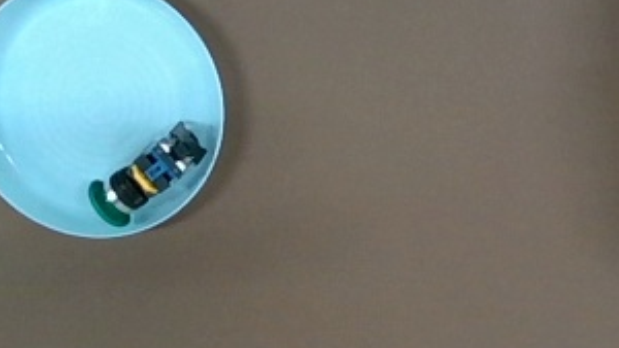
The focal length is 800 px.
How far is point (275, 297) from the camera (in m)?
0.58
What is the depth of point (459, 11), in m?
0.54
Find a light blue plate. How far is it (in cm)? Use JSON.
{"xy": [81, 73], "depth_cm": 56.1}
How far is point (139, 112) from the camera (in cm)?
56.4
